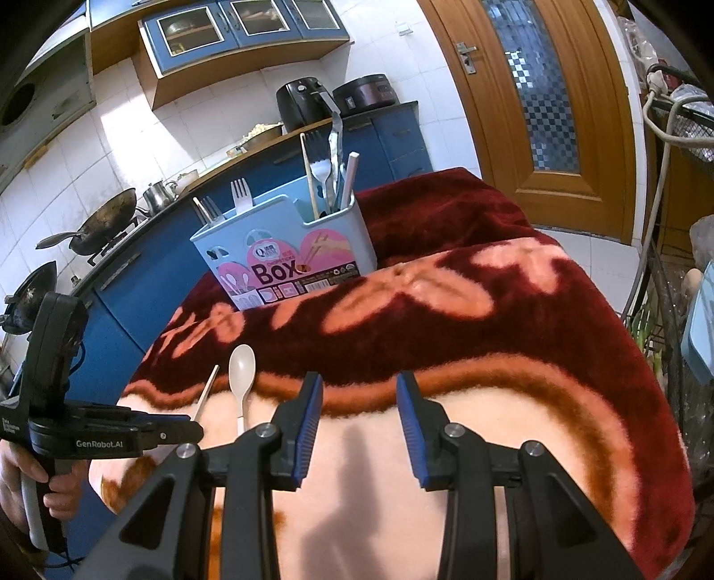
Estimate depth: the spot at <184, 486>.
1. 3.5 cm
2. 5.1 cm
2
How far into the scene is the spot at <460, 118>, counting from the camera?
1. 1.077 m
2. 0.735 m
1
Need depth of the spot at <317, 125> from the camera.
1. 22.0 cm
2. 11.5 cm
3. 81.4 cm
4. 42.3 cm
3
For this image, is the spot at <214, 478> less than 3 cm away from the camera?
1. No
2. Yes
1
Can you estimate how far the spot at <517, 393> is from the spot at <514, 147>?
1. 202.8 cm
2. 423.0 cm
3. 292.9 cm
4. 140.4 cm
4
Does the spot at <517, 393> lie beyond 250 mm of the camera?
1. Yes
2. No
2
